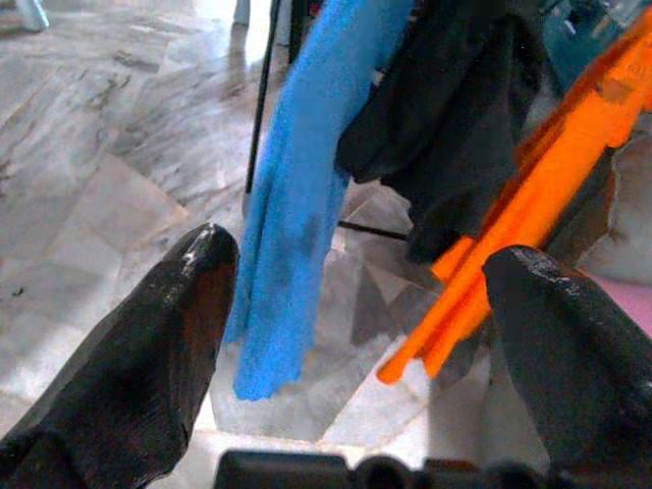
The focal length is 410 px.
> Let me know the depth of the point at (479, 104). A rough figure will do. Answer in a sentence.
The estimated depth of the point at (479, 104) from the camera is 42 centimetres.
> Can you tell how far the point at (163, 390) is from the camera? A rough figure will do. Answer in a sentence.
Seen from the camera, the point at (163, 390) lies at a depth of 7 centimetres.
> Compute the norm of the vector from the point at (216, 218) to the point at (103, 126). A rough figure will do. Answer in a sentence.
From the point at (216, 218) to the point at (103, 126) it is 50 centimetres.
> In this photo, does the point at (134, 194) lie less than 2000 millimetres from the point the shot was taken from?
Yes
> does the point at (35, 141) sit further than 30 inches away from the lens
Yes
